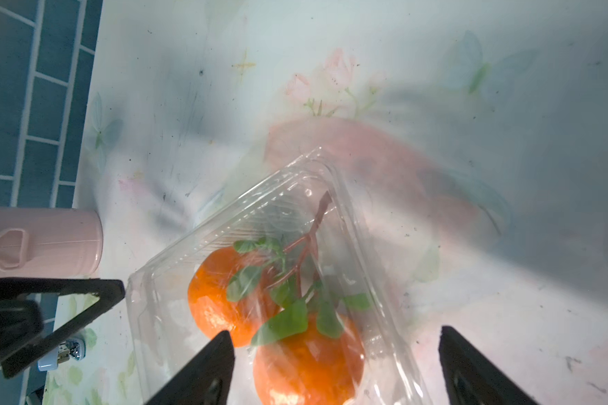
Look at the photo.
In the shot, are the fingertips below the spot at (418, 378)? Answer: No
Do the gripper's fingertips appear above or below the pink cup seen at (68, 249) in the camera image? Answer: Below
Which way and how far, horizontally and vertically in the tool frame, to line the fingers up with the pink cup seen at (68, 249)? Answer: Left: 34.3 cm / down: 9.4 cm
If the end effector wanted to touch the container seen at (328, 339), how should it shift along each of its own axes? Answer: Left: 0.2 cm / down: 2.9 cm / forward: 2.0 cm
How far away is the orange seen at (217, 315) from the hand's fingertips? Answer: Approx. 8.5 cm
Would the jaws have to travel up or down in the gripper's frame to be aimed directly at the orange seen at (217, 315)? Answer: Down
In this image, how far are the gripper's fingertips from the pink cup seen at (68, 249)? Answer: Approx. 40.0 cm
